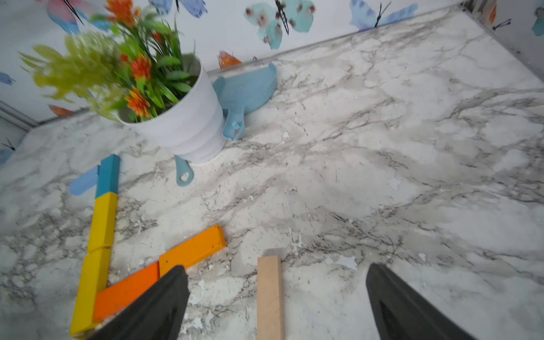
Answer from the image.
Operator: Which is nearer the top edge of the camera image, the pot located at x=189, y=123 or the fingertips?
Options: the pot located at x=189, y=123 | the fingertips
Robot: the pot located at x=189, y=123
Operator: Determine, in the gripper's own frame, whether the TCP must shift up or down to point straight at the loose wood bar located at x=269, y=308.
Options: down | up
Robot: down
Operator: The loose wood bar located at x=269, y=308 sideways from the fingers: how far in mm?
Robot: 5mm to the left
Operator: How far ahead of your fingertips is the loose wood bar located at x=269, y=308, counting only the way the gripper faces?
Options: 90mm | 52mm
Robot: 52mm
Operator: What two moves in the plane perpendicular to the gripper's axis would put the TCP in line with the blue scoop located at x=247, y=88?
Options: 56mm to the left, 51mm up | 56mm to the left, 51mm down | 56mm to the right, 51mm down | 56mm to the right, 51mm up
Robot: 56mm to the left, 51mm up
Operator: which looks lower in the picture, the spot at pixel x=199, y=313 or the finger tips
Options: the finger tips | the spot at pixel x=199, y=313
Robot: the spot at pixel x=199, y=313
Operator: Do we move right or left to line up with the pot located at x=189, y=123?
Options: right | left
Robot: left
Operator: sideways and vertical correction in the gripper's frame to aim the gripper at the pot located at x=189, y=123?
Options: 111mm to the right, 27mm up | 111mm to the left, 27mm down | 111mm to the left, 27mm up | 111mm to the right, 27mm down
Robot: 111mm to the left, 27mm up
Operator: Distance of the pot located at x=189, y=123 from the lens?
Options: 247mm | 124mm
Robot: 247mm
